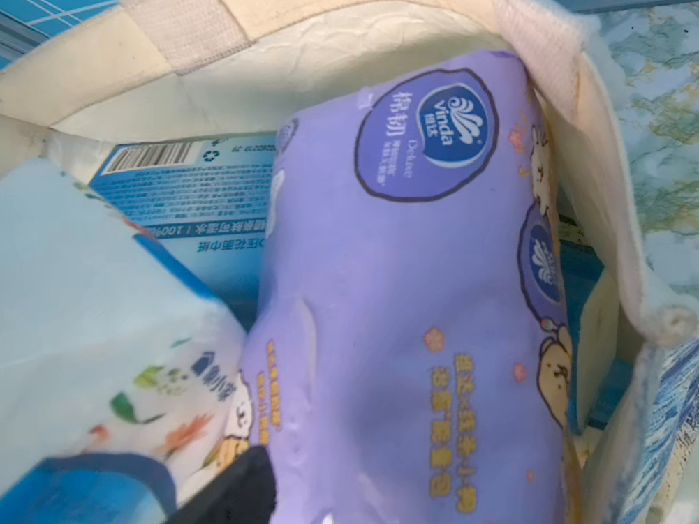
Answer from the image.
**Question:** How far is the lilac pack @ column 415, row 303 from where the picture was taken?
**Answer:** 119 millimetres

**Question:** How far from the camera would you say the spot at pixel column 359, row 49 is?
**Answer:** 189 millimetres

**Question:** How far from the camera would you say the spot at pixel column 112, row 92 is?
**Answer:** 244 millimetres

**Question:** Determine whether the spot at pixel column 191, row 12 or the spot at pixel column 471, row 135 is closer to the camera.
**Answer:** the spot at pixel column 471, row 135

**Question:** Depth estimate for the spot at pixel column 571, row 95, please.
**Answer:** 110 millimetres

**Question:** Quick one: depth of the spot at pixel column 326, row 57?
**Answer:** 200 millimetres

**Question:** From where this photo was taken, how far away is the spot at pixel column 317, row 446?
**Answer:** 123 millimetres

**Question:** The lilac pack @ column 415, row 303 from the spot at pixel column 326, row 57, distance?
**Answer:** 124 millimetres

